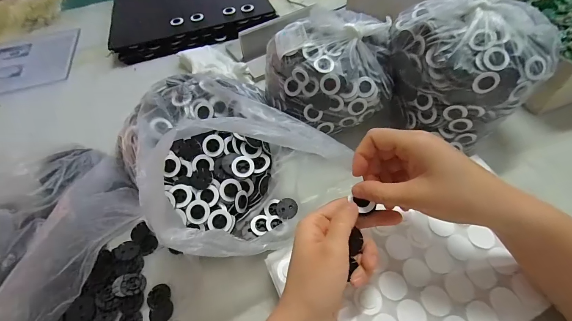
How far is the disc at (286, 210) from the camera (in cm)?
34.8
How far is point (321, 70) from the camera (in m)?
0.354
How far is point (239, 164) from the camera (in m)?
0.297
